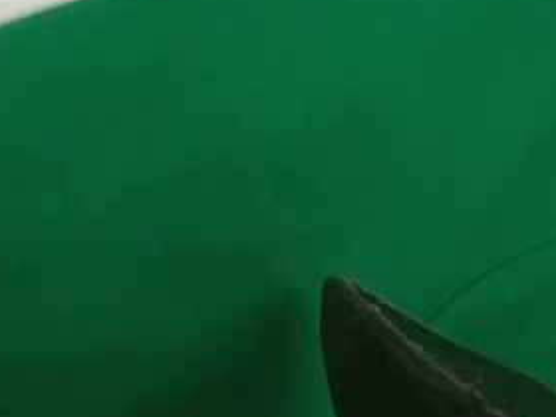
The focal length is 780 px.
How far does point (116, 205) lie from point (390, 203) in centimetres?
6.6

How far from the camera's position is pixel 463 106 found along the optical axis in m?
0.202

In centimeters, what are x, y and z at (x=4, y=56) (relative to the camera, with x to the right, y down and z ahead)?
(-5.8, -3.2, 15.7)

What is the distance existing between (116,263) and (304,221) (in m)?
0.045

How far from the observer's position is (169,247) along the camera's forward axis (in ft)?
0.551

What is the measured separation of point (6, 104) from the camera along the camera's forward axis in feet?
0.514

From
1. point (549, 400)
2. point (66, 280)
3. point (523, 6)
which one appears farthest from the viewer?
point (523, 6)

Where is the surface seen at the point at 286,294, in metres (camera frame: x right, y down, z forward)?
(0.001, 0.019, 0.177)

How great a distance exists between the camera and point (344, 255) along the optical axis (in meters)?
0.185

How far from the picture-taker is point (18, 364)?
0.153m

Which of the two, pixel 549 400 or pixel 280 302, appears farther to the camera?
pixel 280 302

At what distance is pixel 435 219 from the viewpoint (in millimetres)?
195

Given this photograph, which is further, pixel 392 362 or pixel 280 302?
pixel 280 302

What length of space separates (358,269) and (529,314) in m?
0.048

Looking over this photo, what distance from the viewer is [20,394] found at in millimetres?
153

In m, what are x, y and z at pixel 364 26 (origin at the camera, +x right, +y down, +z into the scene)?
(0.020, -0.044, 0.192)

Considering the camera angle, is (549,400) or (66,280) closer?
(549,400)

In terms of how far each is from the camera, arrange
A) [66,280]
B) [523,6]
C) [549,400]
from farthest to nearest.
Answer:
[523,6] → [66,280] → [549,400]

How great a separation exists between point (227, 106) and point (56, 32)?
0.137ft

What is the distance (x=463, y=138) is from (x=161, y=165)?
78 mm

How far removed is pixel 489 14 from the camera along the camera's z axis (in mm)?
208

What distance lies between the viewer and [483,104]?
0.204m
